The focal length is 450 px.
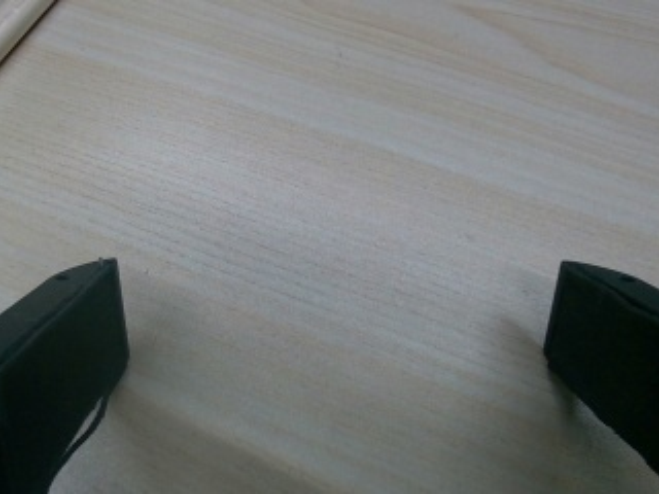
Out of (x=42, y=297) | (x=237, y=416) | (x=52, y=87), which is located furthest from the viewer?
(x=52, y=87)

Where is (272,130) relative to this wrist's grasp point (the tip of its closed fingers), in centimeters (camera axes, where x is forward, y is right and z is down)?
(1.2, -1.6, -3.9)

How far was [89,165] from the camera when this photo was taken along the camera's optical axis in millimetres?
115

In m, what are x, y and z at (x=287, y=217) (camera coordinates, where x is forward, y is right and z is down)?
(0.112, -0.011, -0.008)

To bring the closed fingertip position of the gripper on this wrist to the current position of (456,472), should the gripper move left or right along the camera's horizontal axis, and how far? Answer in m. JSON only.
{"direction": "right", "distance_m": 0.024}

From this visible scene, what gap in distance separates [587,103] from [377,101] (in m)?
0.062

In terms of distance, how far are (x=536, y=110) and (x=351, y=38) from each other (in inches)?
2.38

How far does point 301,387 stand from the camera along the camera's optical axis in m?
0.094

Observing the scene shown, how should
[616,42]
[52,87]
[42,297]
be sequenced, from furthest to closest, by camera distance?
[616,42], [52,87], [42,297]

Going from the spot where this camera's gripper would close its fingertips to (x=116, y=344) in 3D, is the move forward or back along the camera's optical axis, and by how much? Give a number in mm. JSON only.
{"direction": "back", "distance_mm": 36}

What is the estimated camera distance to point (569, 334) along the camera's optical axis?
0.083 metres

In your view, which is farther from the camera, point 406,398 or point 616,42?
point 616,42

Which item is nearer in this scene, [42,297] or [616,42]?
[42,297]

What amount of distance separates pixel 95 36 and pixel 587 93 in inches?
6.06

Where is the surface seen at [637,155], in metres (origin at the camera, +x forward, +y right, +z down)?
(0.129, 0.084, -0.025)

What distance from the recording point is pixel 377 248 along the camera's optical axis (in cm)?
11.0

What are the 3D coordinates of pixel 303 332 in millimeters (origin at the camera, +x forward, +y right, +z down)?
(99, -6, 19)

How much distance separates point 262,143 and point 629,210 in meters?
0.097

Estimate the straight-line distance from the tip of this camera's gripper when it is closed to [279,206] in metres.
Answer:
0.021

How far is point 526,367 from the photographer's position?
3.92 inches

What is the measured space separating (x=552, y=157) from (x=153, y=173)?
0.108m

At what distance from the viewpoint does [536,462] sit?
0.091m

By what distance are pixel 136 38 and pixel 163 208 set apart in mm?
67

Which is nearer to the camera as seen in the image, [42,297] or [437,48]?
[42,297]

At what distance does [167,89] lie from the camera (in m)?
0.129

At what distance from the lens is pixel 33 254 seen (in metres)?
0.103

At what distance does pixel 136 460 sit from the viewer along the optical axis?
85 millimetres
